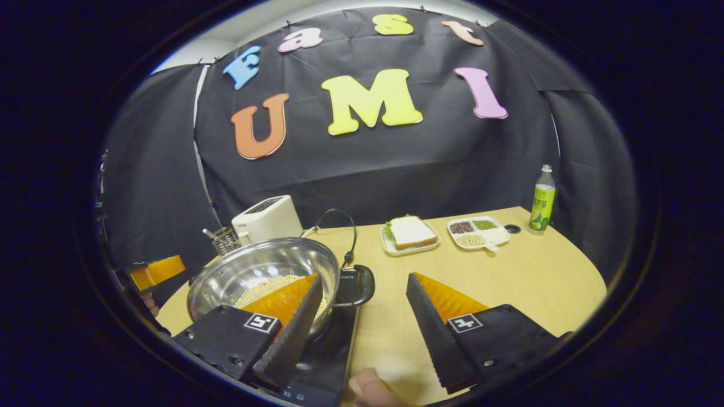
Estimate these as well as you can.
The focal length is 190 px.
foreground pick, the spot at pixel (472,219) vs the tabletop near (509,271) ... The tabletop near (509,271)
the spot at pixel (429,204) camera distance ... 70.7 cm
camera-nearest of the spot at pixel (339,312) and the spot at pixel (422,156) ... The spot at pixel (339,312)
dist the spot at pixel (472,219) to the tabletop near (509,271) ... 26.2 cm
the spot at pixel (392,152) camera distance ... 65.9 cm
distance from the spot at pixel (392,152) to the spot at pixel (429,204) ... 27.8 cm
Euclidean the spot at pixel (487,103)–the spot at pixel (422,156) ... 42.4 cm
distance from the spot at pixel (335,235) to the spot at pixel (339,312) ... 37.8 cm
